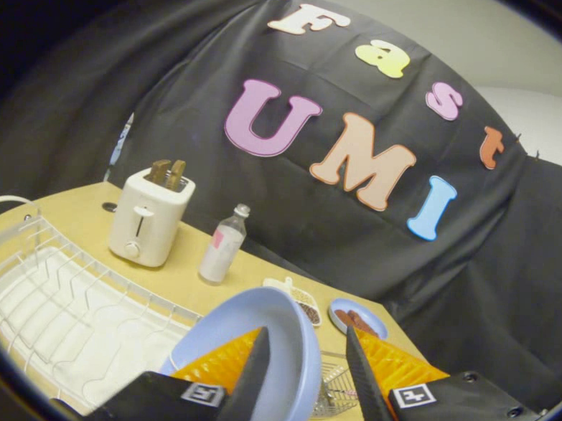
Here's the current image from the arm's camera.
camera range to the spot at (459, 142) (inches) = 34
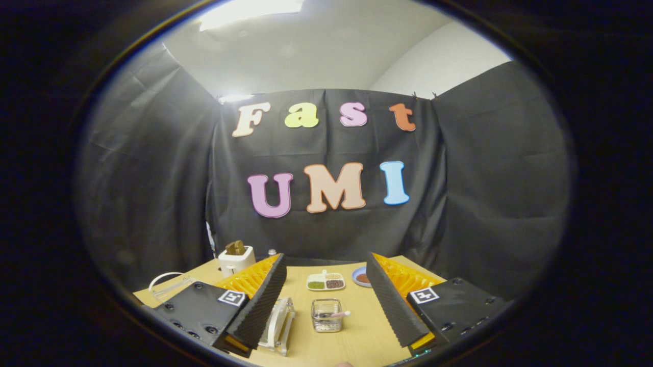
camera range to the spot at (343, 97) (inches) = 44
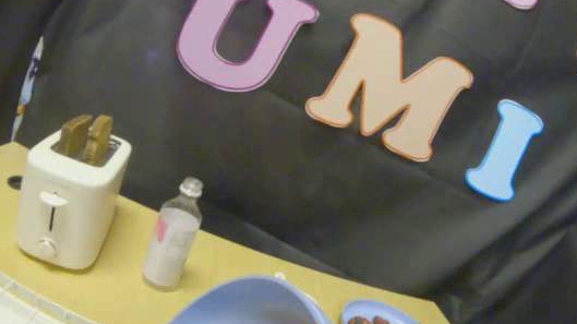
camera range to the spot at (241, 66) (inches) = 33
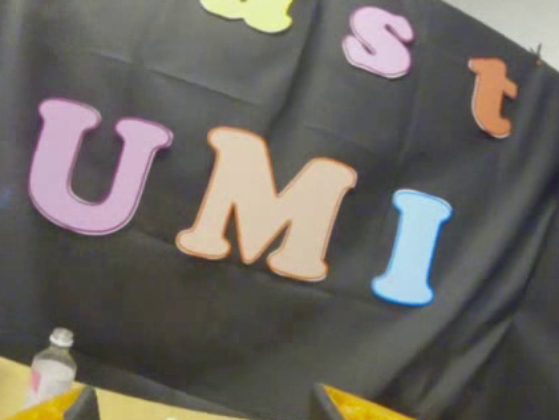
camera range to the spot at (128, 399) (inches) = 29
